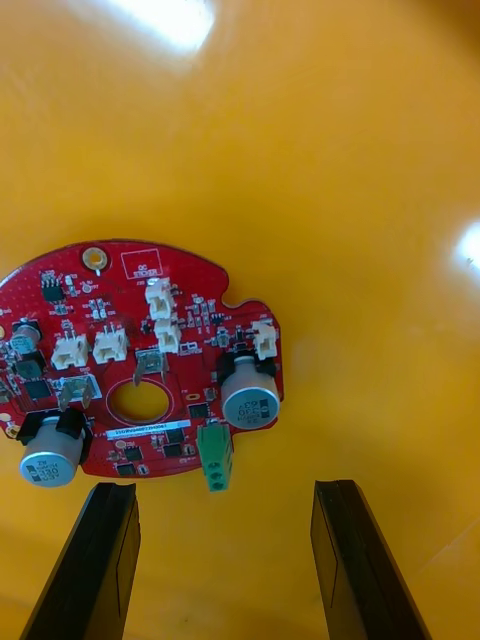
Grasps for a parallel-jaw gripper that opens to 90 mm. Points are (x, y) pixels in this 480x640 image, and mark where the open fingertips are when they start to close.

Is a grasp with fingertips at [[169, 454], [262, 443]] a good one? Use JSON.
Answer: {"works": true}

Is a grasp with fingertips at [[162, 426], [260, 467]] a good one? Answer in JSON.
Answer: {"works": true}

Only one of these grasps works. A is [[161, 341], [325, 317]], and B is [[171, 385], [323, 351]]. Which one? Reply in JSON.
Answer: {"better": "B", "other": "slips"}

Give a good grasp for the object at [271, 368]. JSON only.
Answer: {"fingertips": [[148, 392], [348, 346]]}

